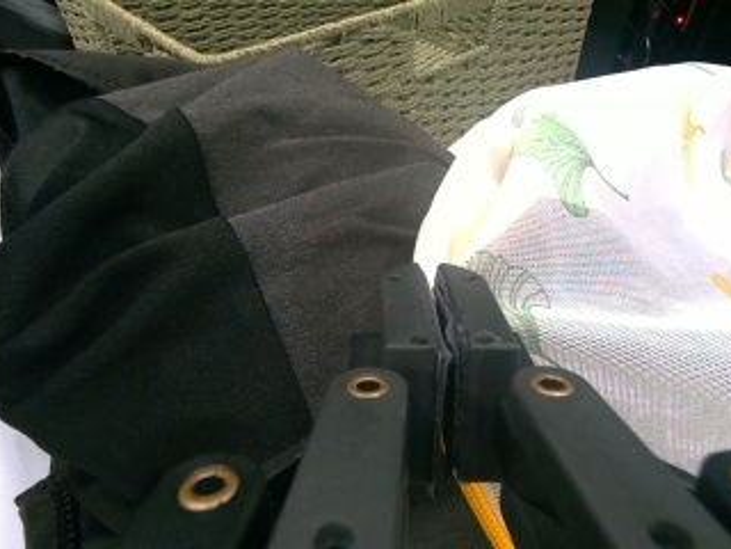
1. Ranking the surface at (366, 355) and the surface at (92, 428) by distance from the camera, which comes out farther?
1. the surface at (366, 355)
2. the surface at (92, 428)
2.
2. I want the one farther from the camera, the surface at (183, 424) or the surface at (720, 40).
1. the surface at (720, 40)
2. the surface at (183, 424)
1.
3. Compute the depth of the surface at (325, 291) in camera coordinates.
1. 138 mm
2. 88 mm
1.
4. Of the surface at (309, 44) and the surface at (78, 204), which sits deeper in the scene?
1. the surface at (309, 44)
2. the surface at (78, 204)
1.
5. distance from the surface at (366, 355) to the surface at (309, 44)?
1. 142 mm
2. 237 mm
3. 395 mm
4. 85 mm
2.
6. Quick check: how far is the surface at (183, 424) from the surface at (92, 428)?
1. 44 mm
2. 92 mm
3. 10 mm
4. 21 mm
4.
